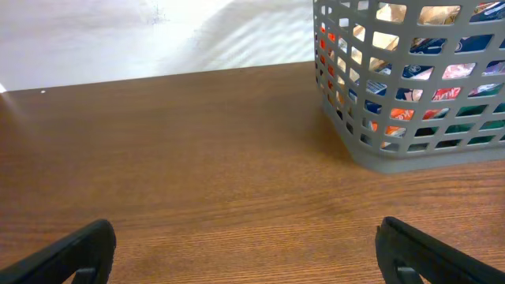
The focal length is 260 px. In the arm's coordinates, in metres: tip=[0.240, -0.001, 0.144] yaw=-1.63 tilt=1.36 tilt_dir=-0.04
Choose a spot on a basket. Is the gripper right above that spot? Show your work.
Basket: at (413, 93)
Spot straight below the gripper: below the image
Gap right in the image ≈ 0.150 m
Gap up in the image ≈ 0.169 m
Image right, in the arm's axes = (cos(yaw), sin(yaw)) = (cos(-1.63), sin(-1.63)) = (-0.059, -0.998)
Image up, in the arm's axes = (-sin(yaw), cos(yaw)) = (0.998, -0.059)
Move = gap right * image right + gap up * image up = 0.150 * (-0.059, -0.998) + 0.169 * (0.998, -0.059) = (0.160, -0.160) m
Target = tip + move = (0.240, -0.001) + (0.160, -0.160) = (0.400, -0.161) m
Distance to move = sqrt(0.160^2 + (-0.160)^2) = 0.226 m
Lined up (within 0.02 m)? 0.226 >= 0.02, so no
